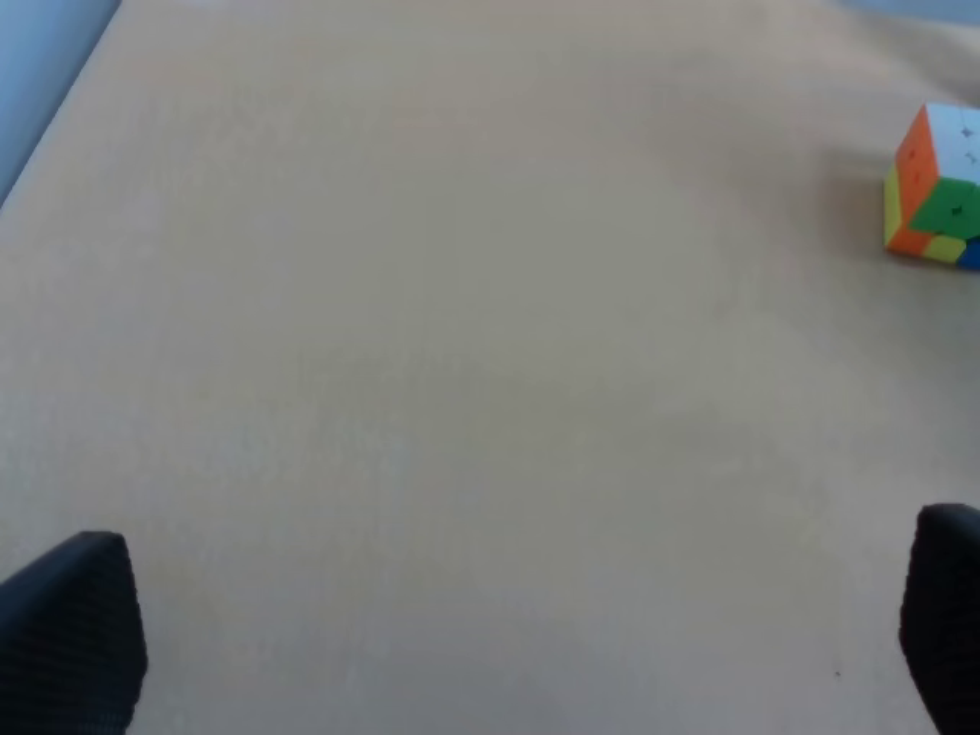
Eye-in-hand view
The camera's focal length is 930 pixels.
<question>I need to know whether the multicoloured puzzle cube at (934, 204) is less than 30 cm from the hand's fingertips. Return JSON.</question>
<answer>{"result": false}</answer>
